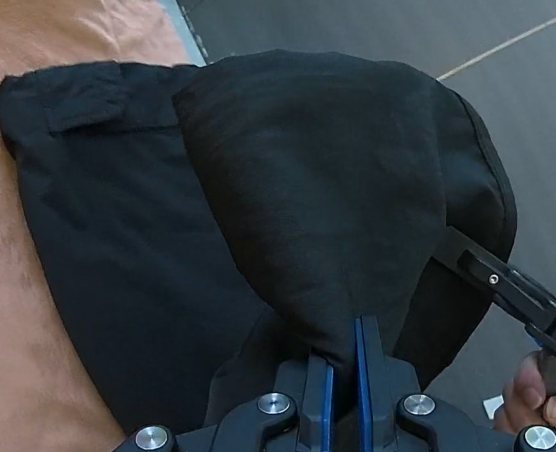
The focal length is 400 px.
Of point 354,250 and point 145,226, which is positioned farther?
point 145,226

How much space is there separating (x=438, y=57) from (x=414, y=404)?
106.4 centimetres

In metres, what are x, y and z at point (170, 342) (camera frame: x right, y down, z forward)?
(-0.059, 0.062, 0.201)

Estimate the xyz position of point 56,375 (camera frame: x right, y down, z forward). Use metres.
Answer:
(-0.113, 0.073, 0.164)

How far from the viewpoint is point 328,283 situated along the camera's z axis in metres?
0.115

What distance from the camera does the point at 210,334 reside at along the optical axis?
0.219 metres

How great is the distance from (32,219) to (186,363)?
11.2 centimetres

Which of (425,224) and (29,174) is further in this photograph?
(29,174)

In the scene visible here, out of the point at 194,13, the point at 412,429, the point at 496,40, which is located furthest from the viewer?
the point at 194,13

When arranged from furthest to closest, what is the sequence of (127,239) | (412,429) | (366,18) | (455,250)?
(366,18) → (127,239) → (455,250) → (412,429)

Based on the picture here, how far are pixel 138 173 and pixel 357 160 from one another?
14.4 centimetres

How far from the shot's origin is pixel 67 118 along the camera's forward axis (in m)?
0.194

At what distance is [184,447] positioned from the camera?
2.90 inches

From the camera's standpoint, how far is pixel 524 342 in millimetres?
971

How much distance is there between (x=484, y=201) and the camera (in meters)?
0.152

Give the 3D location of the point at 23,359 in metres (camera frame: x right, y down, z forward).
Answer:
(-0.126, 0.063, 0.153)

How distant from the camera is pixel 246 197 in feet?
0.380

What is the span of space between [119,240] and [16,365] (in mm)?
87

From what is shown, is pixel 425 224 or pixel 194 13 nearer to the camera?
pixel 425 224

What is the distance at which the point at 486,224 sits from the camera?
154 mm

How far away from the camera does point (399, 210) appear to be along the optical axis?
0.133 meters

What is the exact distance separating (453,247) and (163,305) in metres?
0.150

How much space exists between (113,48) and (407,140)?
0.273m
